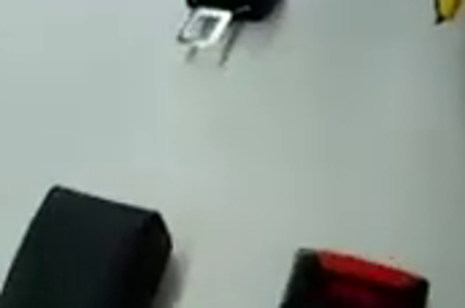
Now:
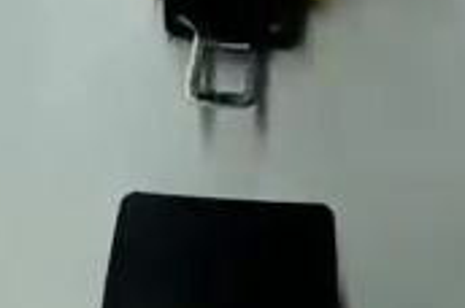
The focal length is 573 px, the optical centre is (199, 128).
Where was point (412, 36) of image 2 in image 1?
[338, 98]
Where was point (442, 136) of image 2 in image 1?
[321, 178]
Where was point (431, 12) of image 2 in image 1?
[366, 78]
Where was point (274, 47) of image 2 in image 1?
moved
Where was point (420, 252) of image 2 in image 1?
[262, 256]
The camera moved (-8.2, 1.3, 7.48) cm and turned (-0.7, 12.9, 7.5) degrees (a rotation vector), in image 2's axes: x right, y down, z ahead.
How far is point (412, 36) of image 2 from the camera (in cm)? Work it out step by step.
Match in image 1: (338, 98)
Lens distortion: too large to triangulate
Depth: about 21.4 cm
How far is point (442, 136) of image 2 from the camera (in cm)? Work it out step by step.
Match in image 1: (321, 178)
Lens distortion: too large to triangulate
Depth: about 18.0 cm
